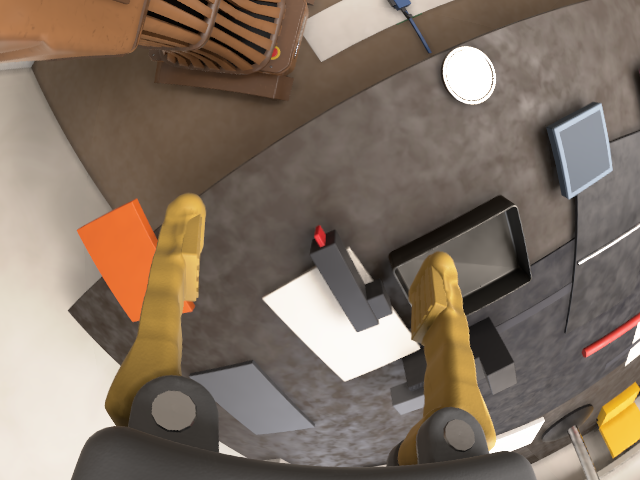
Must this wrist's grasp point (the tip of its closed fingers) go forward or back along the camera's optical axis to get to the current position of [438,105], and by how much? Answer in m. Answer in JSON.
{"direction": "forward", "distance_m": 0.270}

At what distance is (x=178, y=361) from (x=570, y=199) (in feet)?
2.218

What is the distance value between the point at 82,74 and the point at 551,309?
201.7cm

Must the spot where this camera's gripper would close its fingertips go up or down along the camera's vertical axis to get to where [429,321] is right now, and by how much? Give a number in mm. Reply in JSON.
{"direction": "down", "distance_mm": 28}

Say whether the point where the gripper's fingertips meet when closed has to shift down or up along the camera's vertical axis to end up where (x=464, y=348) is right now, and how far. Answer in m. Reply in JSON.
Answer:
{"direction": "down", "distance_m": 0.032}

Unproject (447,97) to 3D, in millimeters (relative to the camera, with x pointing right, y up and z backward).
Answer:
(197, 220, -399)

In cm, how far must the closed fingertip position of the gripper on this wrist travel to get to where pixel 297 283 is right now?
42.2

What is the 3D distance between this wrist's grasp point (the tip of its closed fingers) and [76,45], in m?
0.360

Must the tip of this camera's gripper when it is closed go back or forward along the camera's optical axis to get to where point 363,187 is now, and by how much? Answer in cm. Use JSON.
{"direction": "forward", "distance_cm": 33.7}

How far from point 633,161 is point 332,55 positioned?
101.1cm

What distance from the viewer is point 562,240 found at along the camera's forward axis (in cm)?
49.5

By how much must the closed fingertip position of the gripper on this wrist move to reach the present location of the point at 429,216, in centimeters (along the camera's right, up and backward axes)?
(18.9, 4.4, -35.4)

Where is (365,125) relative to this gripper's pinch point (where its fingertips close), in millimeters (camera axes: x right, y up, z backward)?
(71, 177, -292)

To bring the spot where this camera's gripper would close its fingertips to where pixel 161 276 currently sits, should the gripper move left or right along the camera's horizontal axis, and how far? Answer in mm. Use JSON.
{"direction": "left", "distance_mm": 45}

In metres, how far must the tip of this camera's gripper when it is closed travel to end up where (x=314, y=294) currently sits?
0.433

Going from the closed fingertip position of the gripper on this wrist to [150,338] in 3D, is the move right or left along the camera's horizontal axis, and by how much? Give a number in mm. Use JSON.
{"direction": "left", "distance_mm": 39}

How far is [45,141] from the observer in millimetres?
975

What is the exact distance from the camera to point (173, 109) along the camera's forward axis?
42.40 inches

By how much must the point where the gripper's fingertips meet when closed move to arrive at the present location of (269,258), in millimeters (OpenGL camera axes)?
(-90, -30, -404)

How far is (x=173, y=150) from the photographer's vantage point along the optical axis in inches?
45.60
